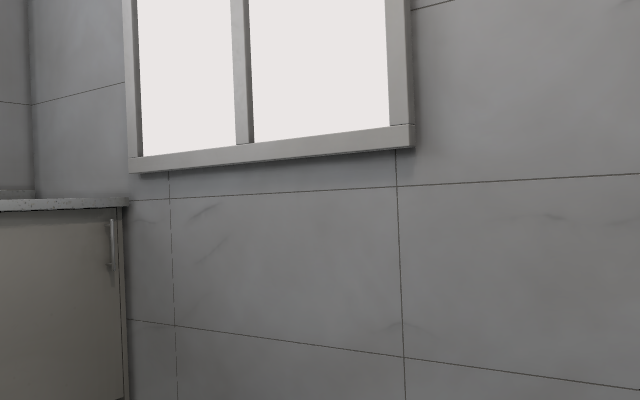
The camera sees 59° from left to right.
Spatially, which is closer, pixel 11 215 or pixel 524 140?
pixel 524 140

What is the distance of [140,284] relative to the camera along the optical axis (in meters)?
1.88

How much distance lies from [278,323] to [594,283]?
804mm

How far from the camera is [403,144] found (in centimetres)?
127.5

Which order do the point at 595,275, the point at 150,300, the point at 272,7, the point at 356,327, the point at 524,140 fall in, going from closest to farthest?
1. the point at 595,275
2. the point at 524,140
3. the point at 356,327
4. the point at 272,7
5. the point at 150,300

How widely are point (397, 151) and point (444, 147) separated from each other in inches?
4.58

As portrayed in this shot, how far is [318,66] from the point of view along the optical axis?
1.43m

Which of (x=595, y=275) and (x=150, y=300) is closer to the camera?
(x=595, y=275)

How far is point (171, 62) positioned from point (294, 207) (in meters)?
0.64

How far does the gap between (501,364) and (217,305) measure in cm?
83.8

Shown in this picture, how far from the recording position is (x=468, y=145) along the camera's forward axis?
1.23 metres

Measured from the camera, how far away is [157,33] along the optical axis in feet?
5.86

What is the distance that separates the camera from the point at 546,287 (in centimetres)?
113.9

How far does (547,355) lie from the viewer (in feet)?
3.74

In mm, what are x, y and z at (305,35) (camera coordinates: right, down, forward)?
(-37, -422, 1454)

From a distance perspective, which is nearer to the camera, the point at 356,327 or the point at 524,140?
the point at 524,140

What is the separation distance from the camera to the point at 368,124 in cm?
135.3

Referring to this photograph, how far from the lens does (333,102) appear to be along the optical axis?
1.41 metres

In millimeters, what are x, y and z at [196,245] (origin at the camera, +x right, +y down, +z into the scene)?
(-375, 138, 1722)

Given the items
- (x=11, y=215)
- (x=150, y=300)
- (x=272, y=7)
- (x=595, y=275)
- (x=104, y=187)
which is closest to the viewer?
(x=595, y=275)

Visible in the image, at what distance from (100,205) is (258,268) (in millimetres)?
602

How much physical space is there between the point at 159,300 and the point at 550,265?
1214 mm

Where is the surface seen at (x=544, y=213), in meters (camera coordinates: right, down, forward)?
(0.450, 0.027, 1.138)
